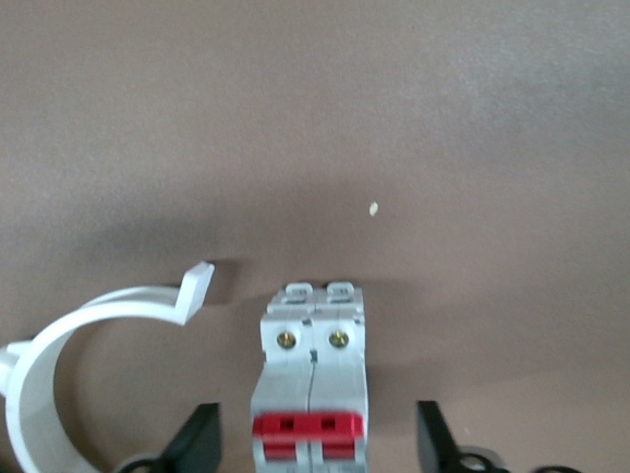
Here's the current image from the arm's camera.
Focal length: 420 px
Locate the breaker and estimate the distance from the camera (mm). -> (314, 421), 124 mm
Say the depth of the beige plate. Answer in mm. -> Not in view.
